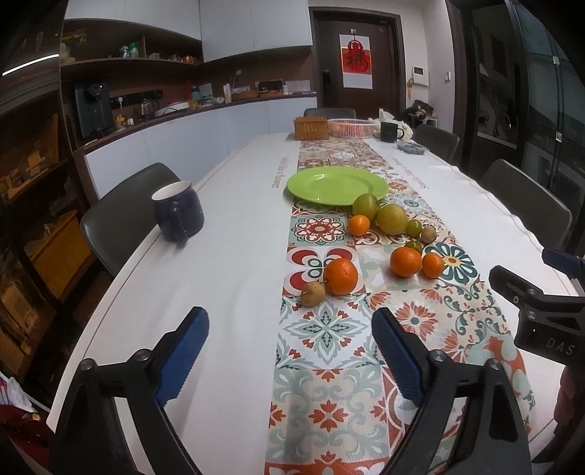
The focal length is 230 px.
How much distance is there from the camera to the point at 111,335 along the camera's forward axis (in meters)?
0.218

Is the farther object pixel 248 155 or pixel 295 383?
pixel 248 155

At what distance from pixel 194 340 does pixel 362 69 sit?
2.776 metres

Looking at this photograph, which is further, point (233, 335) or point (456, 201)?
point (456, 201)

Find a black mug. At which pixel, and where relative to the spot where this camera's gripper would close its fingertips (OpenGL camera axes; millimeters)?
(389, 132), offset (472, 585, -754)

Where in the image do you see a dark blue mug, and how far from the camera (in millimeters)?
(178, 211), 336 millimeters

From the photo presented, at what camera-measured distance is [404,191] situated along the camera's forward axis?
47.2cm

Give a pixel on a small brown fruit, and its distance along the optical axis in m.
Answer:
[313,293], 0.236 m

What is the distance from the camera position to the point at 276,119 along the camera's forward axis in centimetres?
186.4

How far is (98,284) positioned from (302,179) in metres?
1.395

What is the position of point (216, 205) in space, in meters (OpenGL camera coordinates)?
(-0.165, 0.098, -0.483)

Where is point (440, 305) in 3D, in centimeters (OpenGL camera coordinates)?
(18.2, -6.9, -22.3)

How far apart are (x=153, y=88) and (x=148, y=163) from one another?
1.064 meters

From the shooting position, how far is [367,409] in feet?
0.491

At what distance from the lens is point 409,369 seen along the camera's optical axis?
65 mm

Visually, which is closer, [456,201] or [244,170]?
[456,201]

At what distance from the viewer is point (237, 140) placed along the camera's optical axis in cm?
199.9

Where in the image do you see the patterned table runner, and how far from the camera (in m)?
[329,329], 0.222 m

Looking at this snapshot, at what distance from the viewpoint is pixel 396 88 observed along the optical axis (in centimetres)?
182.4

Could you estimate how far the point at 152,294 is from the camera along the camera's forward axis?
278mm

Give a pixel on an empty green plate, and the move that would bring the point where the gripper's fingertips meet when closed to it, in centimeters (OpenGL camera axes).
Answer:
(336, 185), offset (10.9, 18.0, -36.8)

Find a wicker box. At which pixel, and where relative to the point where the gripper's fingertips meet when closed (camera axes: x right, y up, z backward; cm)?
[311,127], offset (10.0, 60.1, -81.0)

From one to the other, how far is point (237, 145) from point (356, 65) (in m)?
1.612
